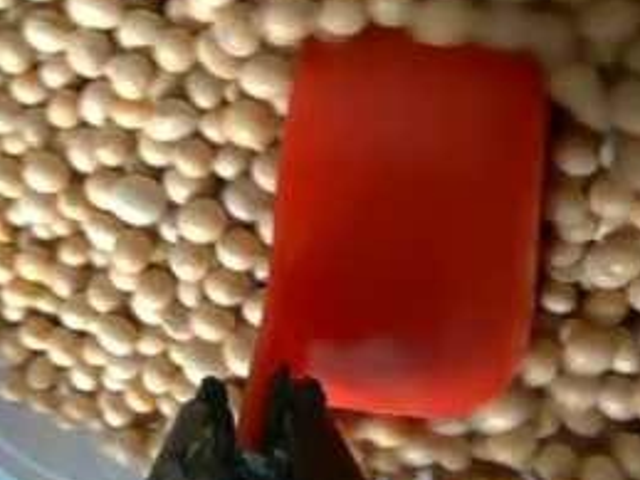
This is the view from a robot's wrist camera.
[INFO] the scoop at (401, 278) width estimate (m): 0.033
